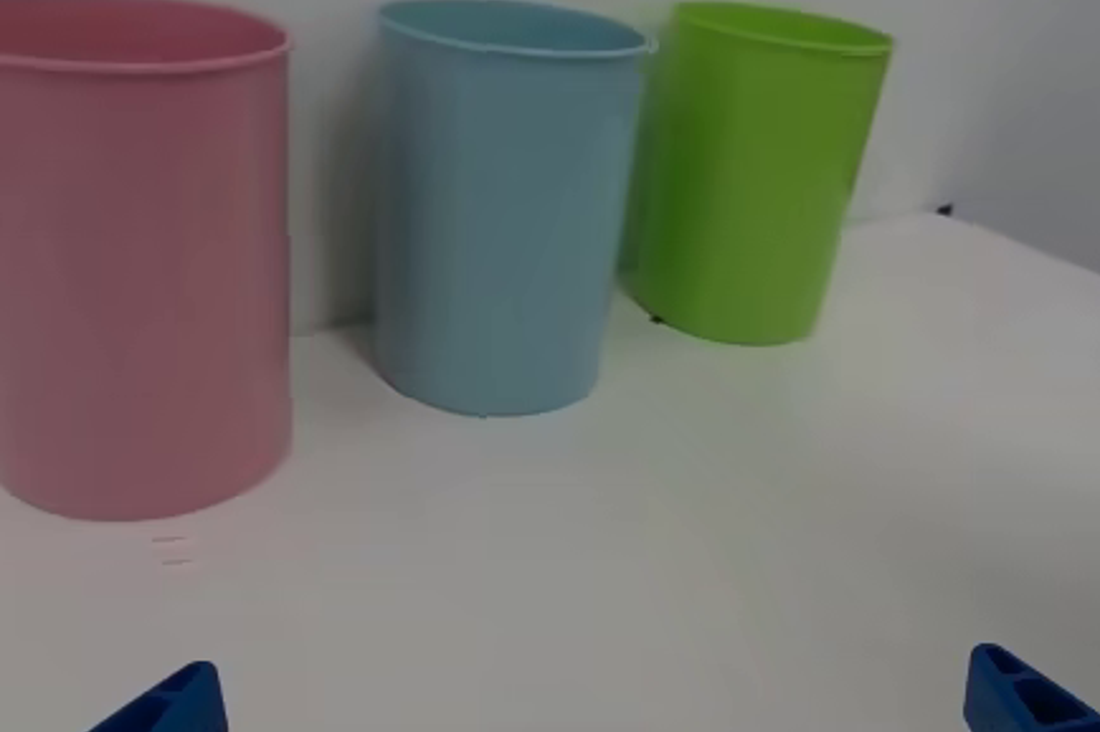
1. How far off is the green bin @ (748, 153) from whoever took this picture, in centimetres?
68.6 centimetres
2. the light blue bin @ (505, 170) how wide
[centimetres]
14.4 centimetres
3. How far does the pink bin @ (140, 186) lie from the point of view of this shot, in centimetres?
41.6 centimetres
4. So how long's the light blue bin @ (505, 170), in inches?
10.4 inches
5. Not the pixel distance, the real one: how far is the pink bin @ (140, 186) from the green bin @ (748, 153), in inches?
16.0 inches
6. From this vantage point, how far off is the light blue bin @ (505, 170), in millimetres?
543 millimetres
